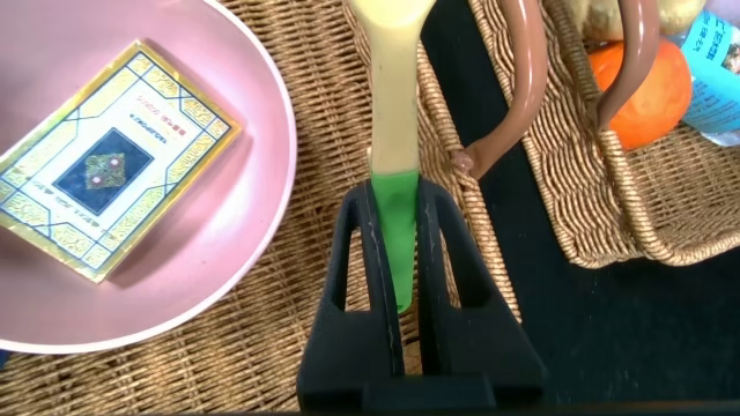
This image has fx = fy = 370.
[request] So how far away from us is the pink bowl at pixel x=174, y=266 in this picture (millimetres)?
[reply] 179 millimetres
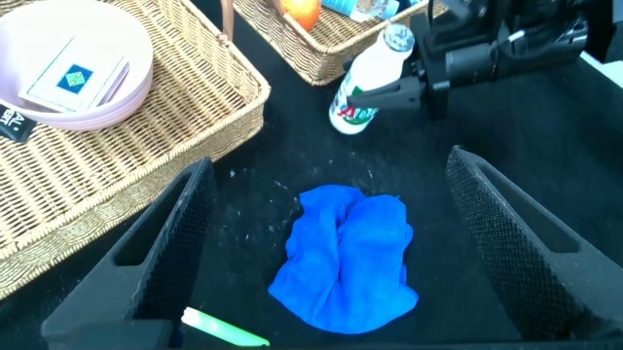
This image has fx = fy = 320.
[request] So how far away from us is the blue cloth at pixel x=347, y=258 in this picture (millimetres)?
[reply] 314 millimetres
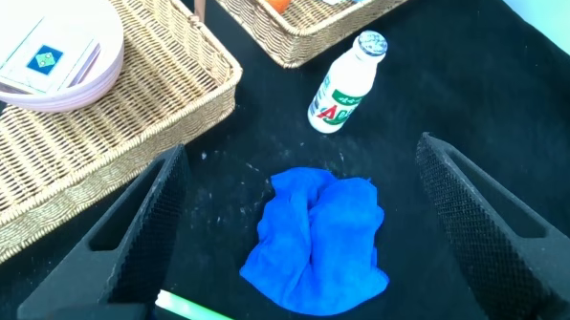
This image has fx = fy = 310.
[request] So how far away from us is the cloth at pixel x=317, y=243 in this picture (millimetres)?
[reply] 309 millimetres
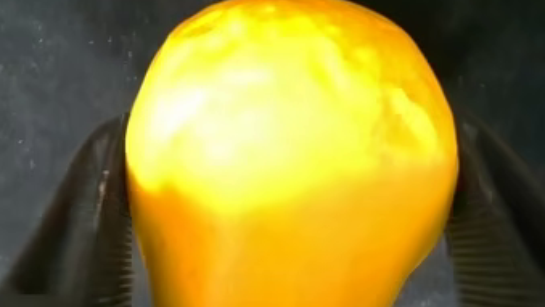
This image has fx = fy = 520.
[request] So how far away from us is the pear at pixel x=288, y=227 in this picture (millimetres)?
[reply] 85 millimetres
